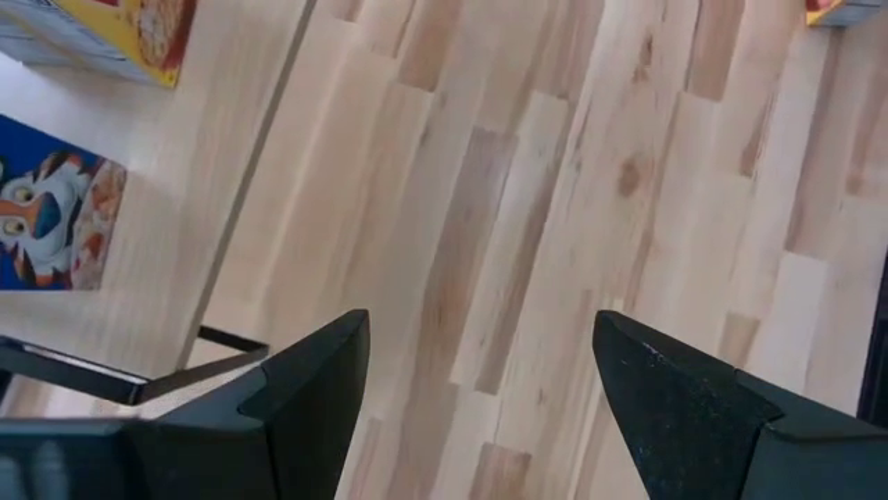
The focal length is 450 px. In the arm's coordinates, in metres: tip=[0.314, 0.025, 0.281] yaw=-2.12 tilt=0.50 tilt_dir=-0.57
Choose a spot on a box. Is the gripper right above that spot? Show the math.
Box: at (63, 185)
Spot straight below the gripper: (456, 324)
Offset right in the image: about -0.193 m
Offset up in the image: about 0.068 m
Image right, in the arm's axes = (cos(yaw), sin(yaw)) = (cos(-2.12), sin(-2.12)) = (-0.522, -0.853)
Image up, in the arm's axes = (-sin(yaw), cos(yaw)) = (0.853, -0.522)
Move = offset right * image right + offset up * image up = -0.193 * (-0.522, -0.853) + 0.068 * (0.853, -0.522) = (0.159, 0.129) m
New position = tip + move = (0.314, 0.025) + (0.159, 0.129) = (0.473, 0.154) m
Length of the move = sqrt(0.159^2 + 0.129^2) = 0.205 m
Lined up (within 0.02 m)? 0.205 >= 0.02, so no
